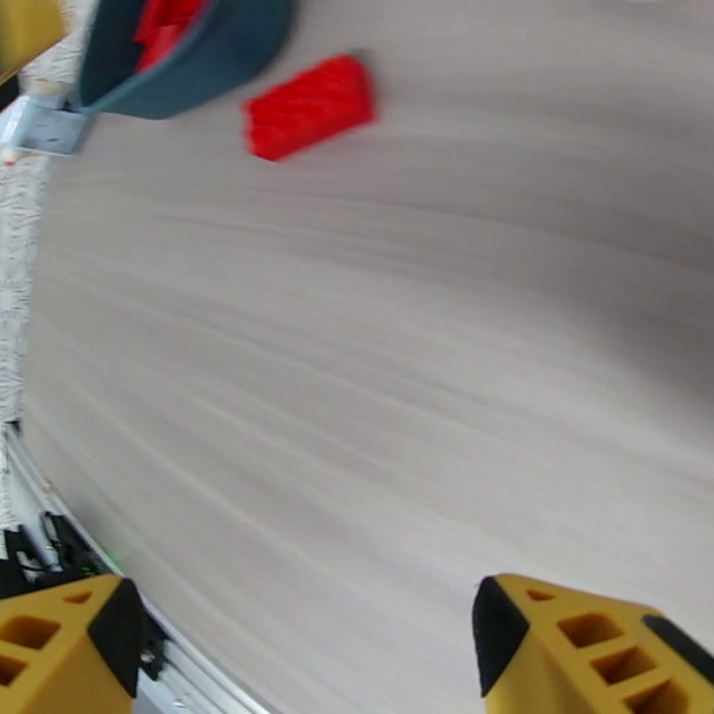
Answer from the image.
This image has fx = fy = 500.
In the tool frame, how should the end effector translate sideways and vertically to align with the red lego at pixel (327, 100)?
right: 0.1 in and up: 3.8 in
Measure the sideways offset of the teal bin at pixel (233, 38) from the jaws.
left: 1.7 in
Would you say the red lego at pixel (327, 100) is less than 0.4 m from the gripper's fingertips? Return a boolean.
true
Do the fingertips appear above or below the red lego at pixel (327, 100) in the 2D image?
below
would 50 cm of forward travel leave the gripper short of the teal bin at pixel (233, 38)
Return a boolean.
false
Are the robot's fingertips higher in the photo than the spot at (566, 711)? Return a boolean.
true
